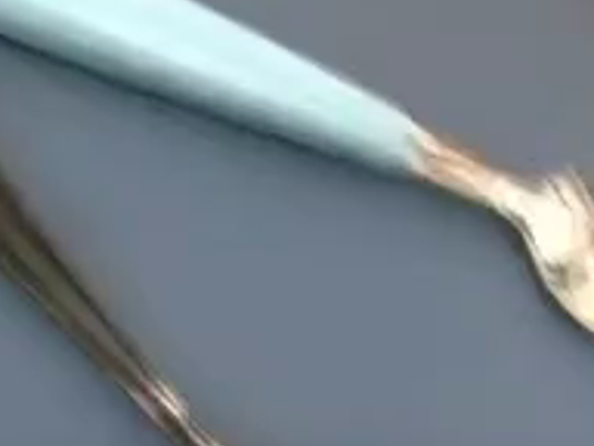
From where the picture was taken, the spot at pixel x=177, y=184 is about 141 millimeters away.
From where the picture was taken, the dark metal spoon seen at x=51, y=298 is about 129 millimeters away.
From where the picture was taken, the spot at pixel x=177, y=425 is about 134 millimeters away.
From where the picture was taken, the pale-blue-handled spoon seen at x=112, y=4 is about 134 millimeters away.
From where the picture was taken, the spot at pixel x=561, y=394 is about 163 millimeters away.
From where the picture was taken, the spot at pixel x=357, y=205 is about 153 millimeters away.
